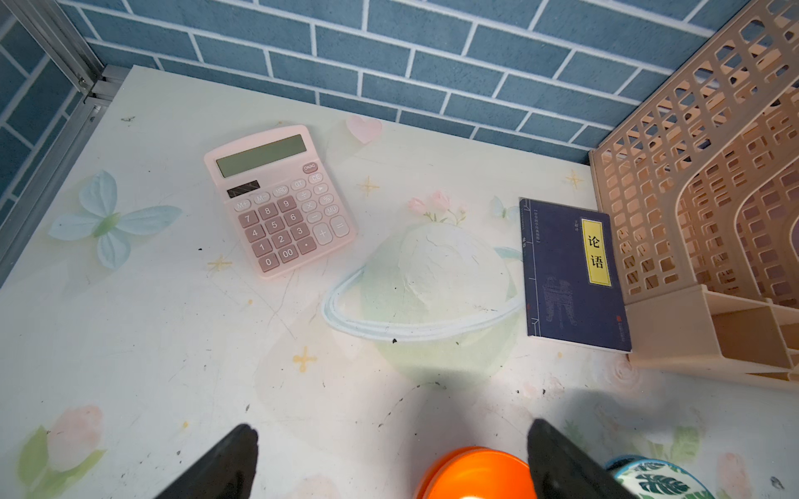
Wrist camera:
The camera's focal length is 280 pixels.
The in-plane displacement between the gripper axis and the orange bowls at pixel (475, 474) amounts to 0.074 m right and 0.172 m down.
Distance from the claw tips to the pink calculator is estimated at 0.276 m.
The left/right displacement of the dark blue book relative to the tool tip is 0.237 m right.
The approach depth from the fingertips to the dark blue book is about 0.262 m.
